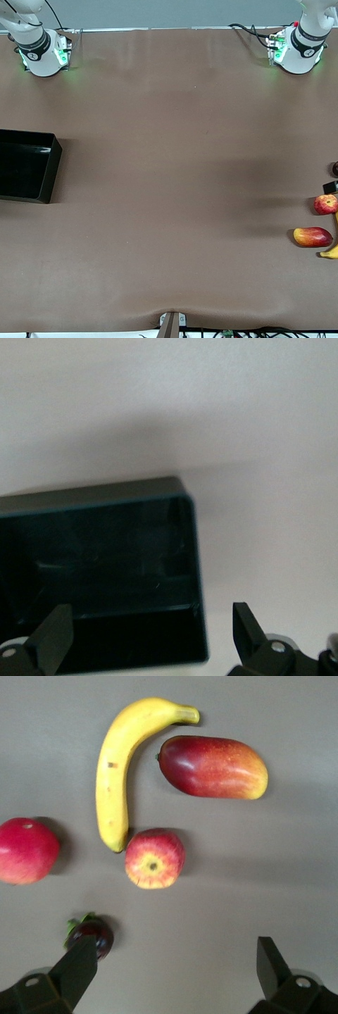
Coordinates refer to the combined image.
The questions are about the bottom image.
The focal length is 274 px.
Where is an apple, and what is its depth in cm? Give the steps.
Pixel: (153, 859)
Endpoints: (125, 858), (185, 858)
Size in pixels = 185 - 125 = 60 px
Physical size: about 6.7 cm
Depth = focal length * physical size / size in pixels = 274 * 6.7 / 60 = 30.6 cm
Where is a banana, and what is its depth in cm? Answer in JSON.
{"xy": [118, 767], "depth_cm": 29.9}
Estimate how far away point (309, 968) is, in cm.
39.5
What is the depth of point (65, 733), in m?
0.326
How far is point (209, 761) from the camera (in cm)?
27.4
